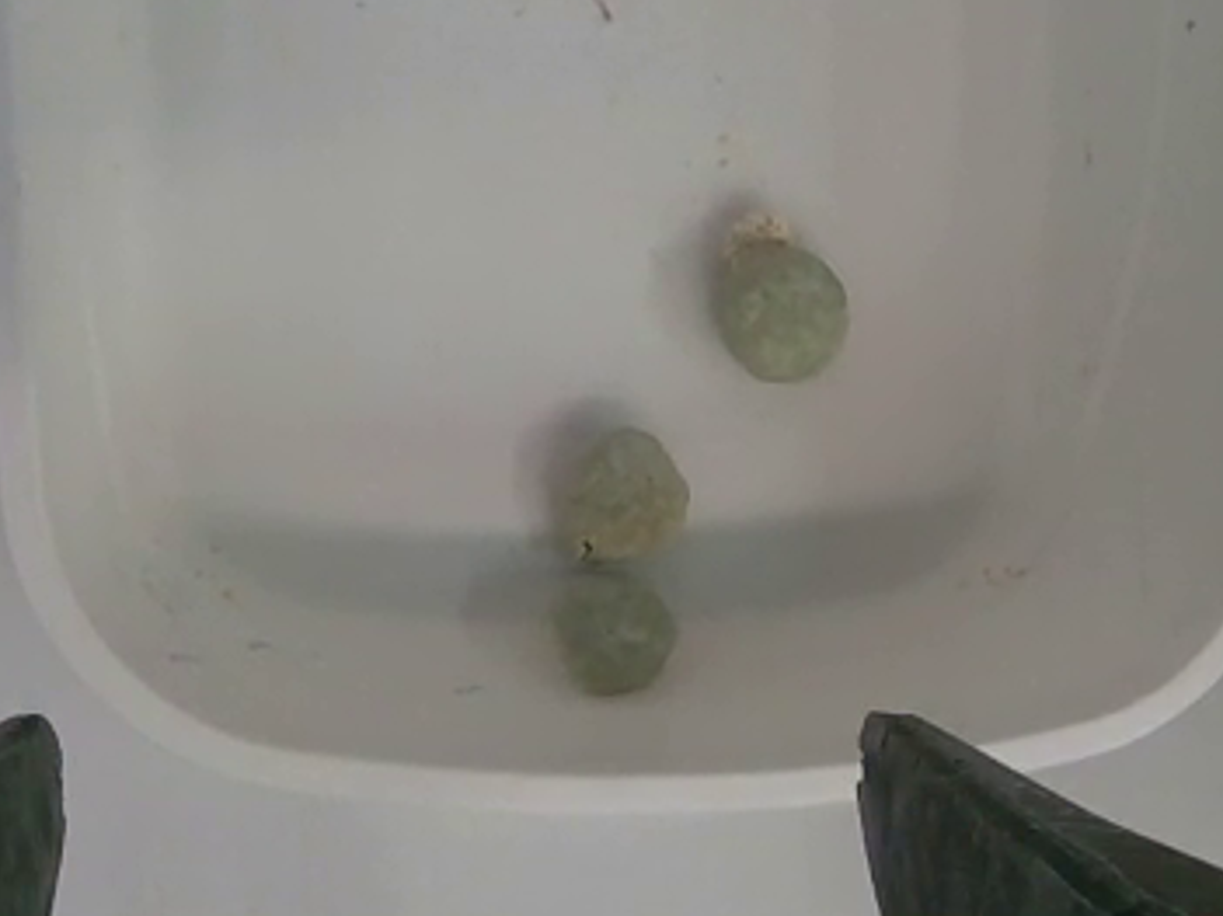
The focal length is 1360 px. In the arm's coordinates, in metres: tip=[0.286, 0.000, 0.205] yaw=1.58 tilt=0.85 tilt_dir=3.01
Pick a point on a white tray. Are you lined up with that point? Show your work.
White tray: pixel (391, 57)
Going straight down, the gripper lands at: (347, 634)
Error right in the image ~ 0.011 m
Error up in the image ~ 0.140 m
Image right, in the arm's axes = (cos(yaw), sin(yaw)) = (cos(1.58), sin(1.58)) = (-0.009, 1.000)
Image up, in the arm's axes = (-sin(yaw), cos(yaw)) = (-1.000, -0.009)
Move = error right * image right + error up * image up = 0.011 * (-0.009, 1.000) + 0.140 * (-1.000, -0.009) = (-0.140, 0.010) m
New position = tip + move = (0.286, 0.000) + (-0.140, 0.010) = (0.146, 0.010) m
Distance to move = sqrt((-0.140)**2 + 0.010**2) = 0.140 m
Lined up (within 0.02 m)? 0.140 >= 0.02, so no
